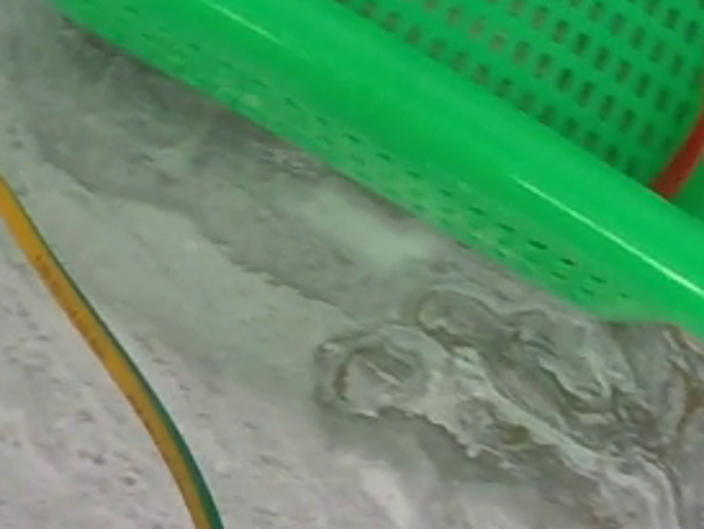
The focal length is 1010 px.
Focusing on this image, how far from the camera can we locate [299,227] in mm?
248

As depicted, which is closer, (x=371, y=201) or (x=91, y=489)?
(x=91, y=489)

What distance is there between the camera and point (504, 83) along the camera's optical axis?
268mm

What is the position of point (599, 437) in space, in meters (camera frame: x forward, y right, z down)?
(0.254, 0.061, 0.043)

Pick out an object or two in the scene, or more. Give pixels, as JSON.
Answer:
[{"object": "yellow-green strand", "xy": [83, 327]}]

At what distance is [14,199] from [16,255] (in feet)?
0.043

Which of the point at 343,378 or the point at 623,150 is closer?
the point at 343,378

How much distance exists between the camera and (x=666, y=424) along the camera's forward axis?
261 mm

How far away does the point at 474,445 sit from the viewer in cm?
24.5

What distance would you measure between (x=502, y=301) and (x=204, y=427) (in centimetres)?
8.2

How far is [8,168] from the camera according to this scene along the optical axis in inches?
9.14

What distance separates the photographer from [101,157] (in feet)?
0.785

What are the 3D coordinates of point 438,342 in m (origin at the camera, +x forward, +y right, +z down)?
(0.250, 0.021, 0.020)

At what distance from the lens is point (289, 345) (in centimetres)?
23.9

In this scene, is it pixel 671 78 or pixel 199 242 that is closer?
pixel 199 242

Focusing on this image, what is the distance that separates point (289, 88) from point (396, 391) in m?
0.105

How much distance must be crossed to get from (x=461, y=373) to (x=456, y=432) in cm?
1.5

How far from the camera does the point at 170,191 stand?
0.242 meters
